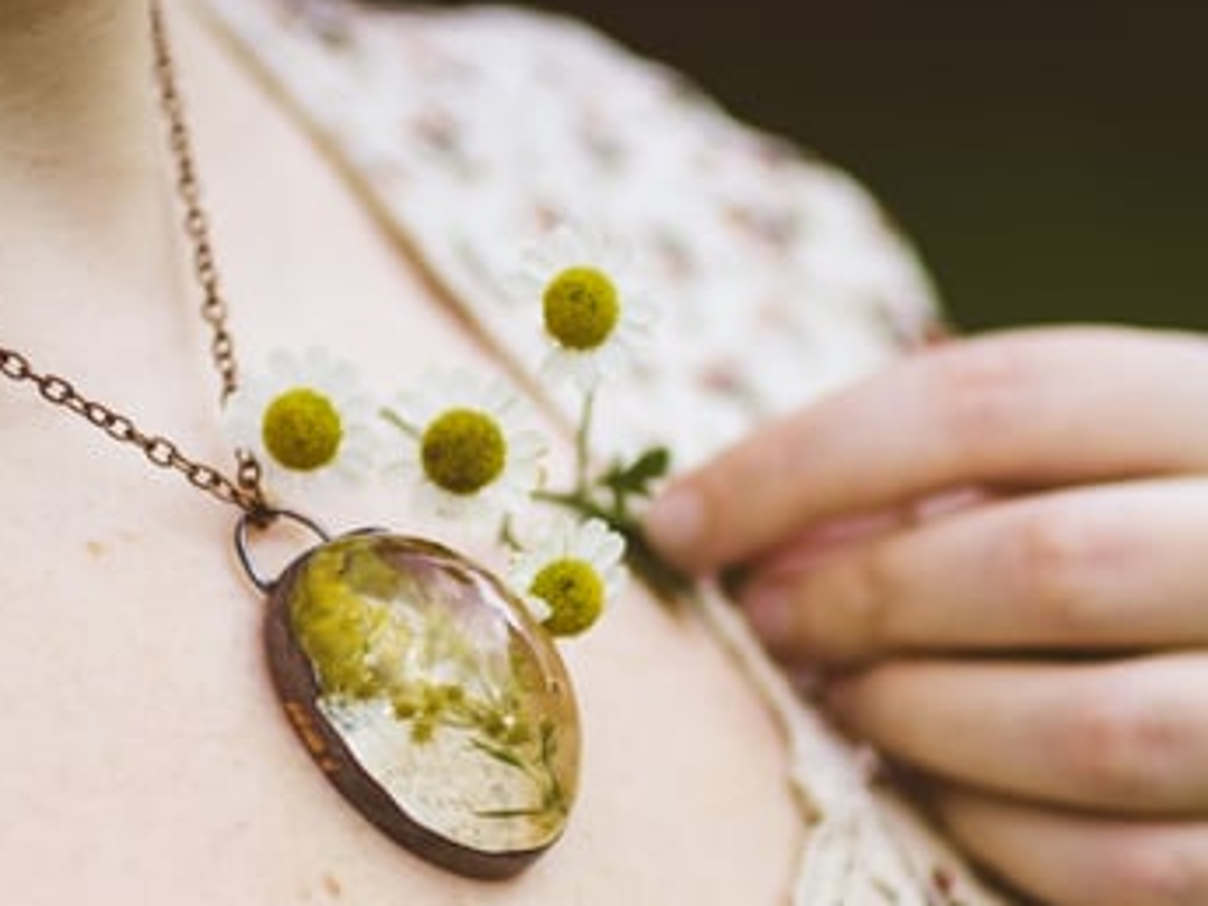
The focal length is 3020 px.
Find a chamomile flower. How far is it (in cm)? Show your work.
Position in the image: (586, 306)
Opposite edges: (565, 225), (604, 376)
Size in the image = sqrt((604 - 565)**2 + (376 - 225)**2) = 156 px
True size ~ 1.6 cm
Distance = focal length * true size / size in the image = 3020 * 1.6 / 156 = 31.0 cm
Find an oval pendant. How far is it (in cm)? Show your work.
Position in the image: (428, 697)
Opposite edges: (309, 550), (544, 848)
Size in the image = sqrt((544 - 309)**2 + (848 - 550)**2) = 380 px
True size ~ 3.6 cm
Distance = focal length * true size / size in the image = 3020 * 3.6 / 380 = 28.6 cm
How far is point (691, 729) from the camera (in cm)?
32.6
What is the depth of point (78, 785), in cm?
27.6
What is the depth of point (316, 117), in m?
0.379
